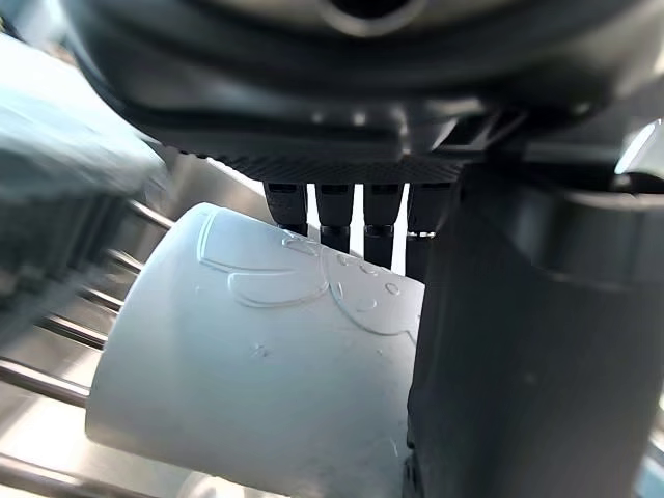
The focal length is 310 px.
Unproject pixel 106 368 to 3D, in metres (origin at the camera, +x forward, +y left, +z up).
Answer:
(0.064, 0.049, -0.021)

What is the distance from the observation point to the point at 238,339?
6.7 centimetres

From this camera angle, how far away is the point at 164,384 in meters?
0.064

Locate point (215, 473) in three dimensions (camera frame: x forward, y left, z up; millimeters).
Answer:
(68, 28, -45)

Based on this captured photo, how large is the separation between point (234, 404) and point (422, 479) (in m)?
0.041

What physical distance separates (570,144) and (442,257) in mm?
25

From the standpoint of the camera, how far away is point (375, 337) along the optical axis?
7.6 cm

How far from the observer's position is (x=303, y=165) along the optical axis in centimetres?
6.7

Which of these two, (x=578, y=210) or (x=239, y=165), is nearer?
(x=578, y=210)

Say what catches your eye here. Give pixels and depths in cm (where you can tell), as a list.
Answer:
- wire rack (42, 379)
- white cup (260, 385): 6.5 cm

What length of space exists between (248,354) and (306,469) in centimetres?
2.7

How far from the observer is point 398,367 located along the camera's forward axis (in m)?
0.074

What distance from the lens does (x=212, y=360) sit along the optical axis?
0.066m

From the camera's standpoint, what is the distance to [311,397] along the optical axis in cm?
6.6

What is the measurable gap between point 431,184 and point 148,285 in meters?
0.089

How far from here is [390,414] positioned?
69mm
